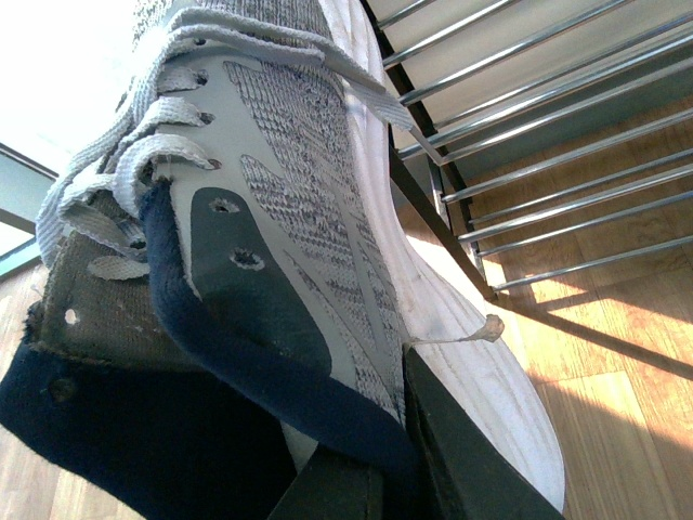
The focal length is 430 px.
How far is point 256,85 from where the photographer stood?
4.24 inches

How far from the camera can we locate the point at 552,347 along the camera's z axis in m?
0.622

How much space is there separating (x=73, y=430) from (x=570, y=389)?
2.104 feet

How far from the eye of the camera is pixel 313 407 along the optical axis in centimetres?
6.3

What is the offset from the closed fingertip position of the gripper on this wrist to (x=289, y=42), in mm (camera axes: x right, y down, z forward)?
(-25, -83, 18)

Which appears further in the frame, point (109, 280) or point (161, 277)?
point (109, 280)

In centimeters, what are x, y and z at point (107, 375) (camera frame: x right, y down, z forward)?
(-5.1, 2.3, 9.1)

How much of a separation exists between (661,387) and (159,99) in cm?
66.4

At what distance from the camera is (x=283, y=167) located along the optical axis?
95mm

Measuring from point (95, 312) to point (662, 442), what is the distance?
2.153 feet

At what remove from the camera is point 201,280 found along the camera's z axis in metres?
0.067

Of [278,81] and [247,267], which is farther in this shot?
[278,81]

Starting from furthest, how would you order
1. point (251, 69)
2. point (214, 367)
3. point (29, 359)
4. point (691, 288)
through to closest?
point (691, 288)
point (251, 69)
point (29, 359)
point (214, 367)

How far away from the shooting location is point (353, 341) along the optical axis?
0.076 m

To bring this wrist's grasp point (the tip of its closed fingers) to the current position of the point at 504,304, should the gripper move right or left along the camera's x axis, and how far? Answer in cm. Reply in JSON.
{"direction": "right", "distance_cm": 24.0}

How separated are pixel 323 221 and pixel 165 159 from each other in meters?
0.033

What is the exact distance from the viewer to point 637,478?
52.8 centimetres

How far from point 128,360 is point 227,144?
0.052 m

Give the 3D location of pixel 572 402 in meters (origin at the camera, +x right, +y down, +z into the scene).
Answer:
(0.310, 0.187, 0.588)

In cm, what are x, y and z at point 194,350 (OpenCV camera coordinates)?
(-2.2, 1.2, 6.3)

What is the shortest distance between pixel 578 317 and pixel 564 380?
0.093m

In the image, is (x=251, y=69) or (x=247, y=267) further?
(x=251, y=69)

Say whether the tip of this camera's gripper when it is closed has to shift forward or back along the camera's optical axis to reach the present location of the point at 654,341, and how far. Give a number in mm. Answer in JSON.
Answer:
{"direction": "forward", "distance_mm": 465}

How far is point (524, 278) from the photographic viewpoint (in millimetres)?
661

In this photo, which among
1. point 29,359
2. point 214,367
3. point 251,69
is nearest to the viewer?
point 214,367

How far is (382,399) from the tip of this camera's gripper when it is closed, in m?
0.029

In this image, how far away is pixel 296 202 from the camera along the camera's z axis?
9.1cm
